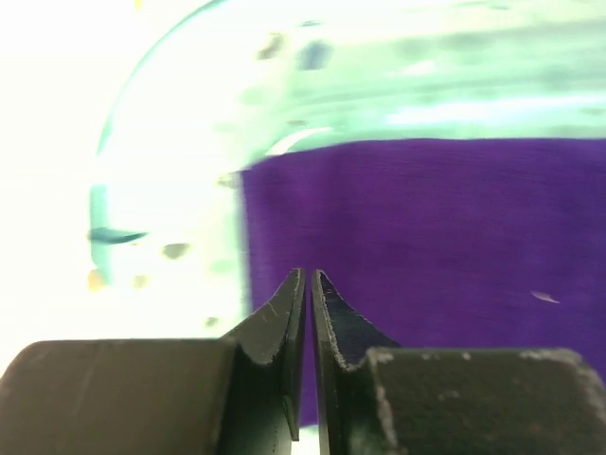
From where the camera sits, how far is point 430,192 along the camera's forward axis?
0.186 metres

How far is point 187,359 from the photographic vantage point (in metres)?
0.033

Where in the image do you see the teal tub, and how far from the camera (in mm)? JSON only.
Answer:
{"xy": [284, 85], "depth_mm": 193}

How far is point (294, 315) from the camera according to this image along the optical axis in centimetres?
9.7

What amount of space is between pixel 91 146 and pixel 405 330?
0.204 metres

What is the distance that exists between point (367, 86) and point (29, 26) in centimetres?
18.7

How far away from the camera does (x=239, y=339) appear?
0.079m

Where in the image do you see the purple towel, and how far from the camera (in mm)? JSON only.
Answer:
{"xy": [426, 246], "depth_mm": 192}

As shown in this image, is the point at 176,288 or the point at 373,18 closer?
the point at 373,18

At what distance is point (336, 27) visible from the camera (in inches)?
7.27

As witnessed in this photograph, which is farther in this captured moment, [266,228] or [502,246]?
[266,228]

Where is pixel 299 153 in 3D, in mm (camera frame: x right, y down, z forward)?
(-6, -42, 196)

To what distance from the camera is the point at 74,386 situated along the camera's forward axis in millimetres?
31

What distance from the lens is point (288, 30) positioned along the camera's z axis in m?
0.187

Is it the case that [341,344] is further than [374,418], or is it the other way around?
[341,344]

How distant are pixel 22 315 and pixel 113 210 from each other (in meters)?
0.099

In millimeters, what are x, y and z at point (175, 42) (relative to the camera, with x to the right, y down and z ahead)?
(-71, -101, 195)

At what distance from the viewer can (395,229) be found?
193 millimetres

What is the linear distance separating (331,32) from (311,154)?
61mm
